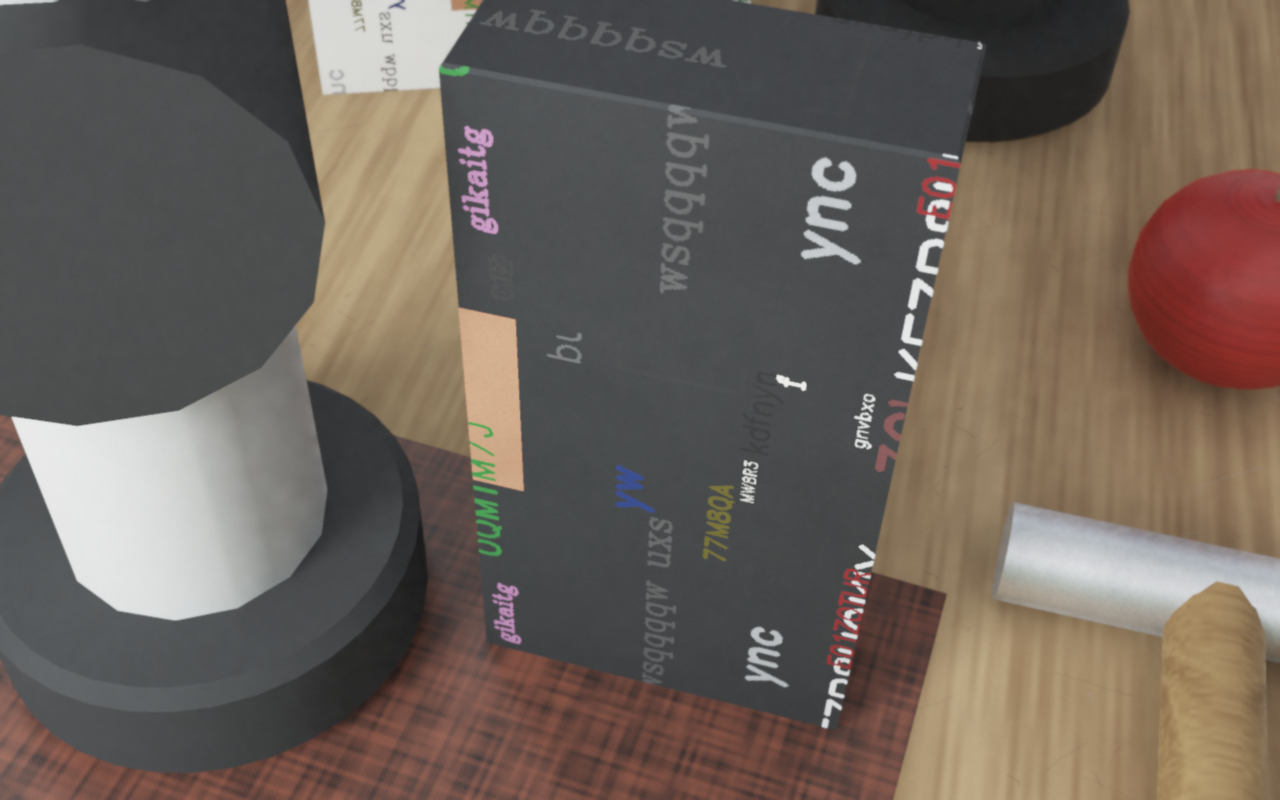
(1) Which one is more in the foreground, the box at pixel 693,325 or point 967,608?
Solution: box at pixel 693,325
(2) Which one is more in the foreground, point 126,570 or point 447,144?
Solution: point 447,144
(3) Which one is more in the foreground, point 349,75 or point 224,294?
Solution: point 224,294
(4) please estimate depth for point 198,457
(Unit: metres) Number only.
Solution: 0.325
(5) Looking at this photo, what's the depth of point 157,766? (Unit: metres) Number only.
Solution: 0.366
